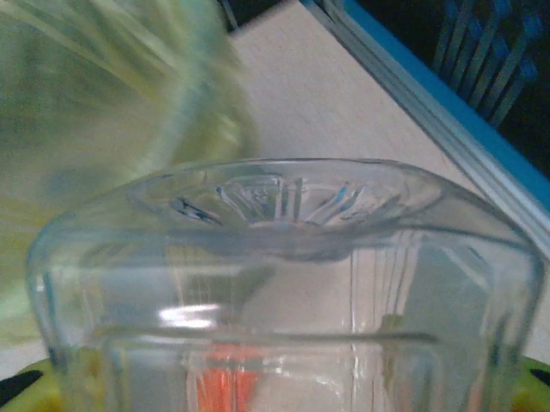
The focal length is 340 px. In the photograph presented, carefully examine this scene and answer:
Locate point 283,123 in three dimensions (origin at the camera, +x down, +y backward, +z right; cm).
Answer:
(-12.3, -47.8, 1.0)

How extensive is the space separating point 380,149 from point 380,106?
6.7 centimetres

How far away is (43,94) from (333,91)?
0.35 metres

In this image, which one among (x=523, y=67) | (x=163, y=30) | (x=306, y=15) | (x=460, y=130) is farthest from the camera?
(x=306, y=15)

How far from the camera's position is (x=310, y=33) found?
52.9 cm

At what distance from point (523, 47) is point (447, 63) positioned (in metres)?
0.11

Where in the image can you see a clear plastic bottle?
(283, 283)

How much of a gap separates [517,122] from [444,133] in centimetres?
7.4

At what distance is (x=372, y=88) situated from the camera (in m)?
0.46

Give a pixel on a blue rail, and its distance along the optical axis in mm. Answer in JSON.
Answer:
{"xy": [447, 128], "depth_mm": 413}

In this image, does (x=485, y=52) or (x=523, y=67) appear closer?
(x=523, y=67)

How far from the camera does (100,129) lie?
36.1 centimetres

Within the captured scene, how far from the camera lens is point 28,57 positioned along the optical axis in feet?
0.94

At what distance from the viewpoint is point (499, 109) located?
38.1cm

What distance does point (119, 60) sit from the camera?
1.004ft

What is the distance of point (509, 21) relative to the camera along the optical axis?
312 mm

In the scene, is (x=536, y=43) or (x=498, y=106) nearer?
(x=536, y=43)

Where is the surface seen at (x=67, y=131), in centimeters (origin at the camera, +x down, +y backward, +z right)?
(-8.0, -34.3, -21.5)

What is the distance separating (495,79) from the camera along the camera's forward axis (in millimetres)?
363
